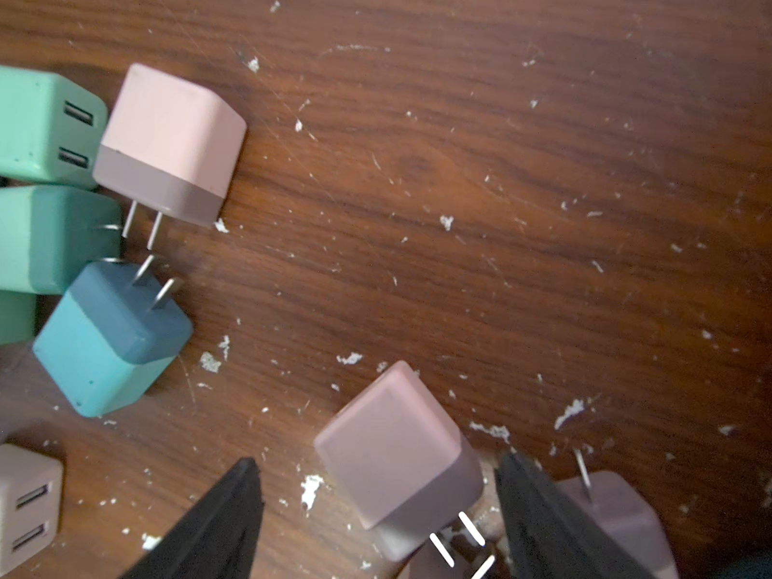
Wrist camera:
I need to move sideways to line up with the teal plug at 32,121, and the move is 14.8 cm to the left.
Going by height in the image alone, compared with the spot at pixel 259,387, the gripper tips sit lower.
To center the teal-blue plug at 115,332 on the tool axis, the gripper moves 10.3 cm to the left and 1.6 cm up.
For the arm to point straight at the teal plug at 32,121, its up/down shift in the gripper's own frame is 8.6 cm up.
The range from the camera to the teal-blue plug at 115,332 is 13.0 cm.
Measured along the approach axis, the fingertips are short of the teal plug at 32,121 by 9.3 cm.
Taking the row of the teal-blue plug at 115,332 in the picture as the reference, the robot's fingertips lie below it.
